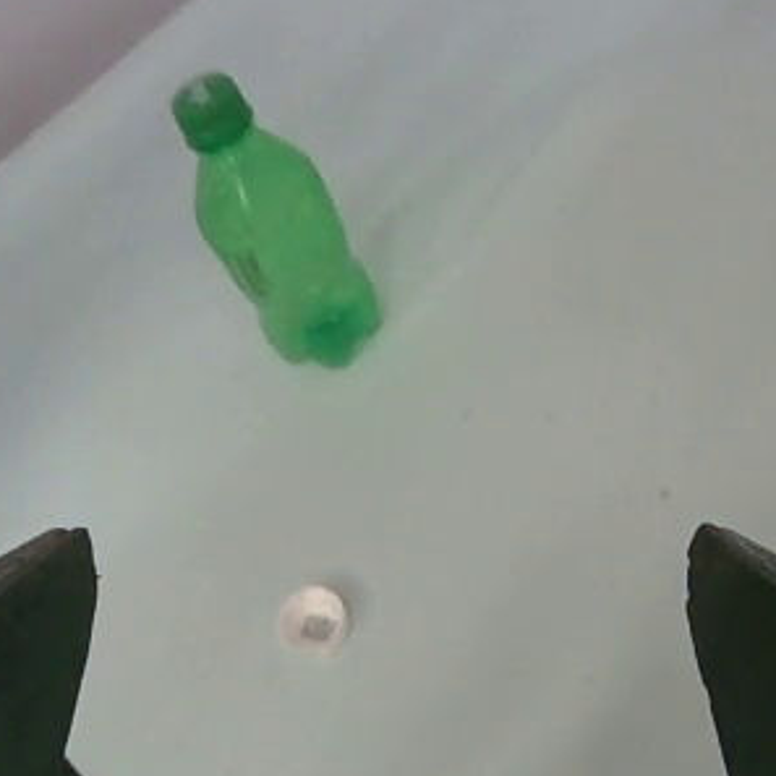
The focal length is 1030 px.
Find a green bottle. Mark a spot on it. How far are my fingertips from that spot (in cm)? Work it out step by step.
Where the fingertips would meet: pixel (387, 550), depth ≈ 14.9 cm
Green bottle: pixel (270, 226), depth ≈ 45.4 cm
Forward = object depth - fingertip depth = 45.4 - 14.9 = 30.5 cm
Right of the fingertips ≈ -5.5 cm
Down from the fingertips ≈ -10.9 cm
Straight-line distance = √(forward² + right² + down²) = √(30.5² + (-5.5)² + (-10.9)²) = 32.9 cm
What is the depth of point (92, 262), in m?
0.654
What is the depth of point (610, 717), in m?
0.385
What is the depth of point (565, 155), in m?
0.571
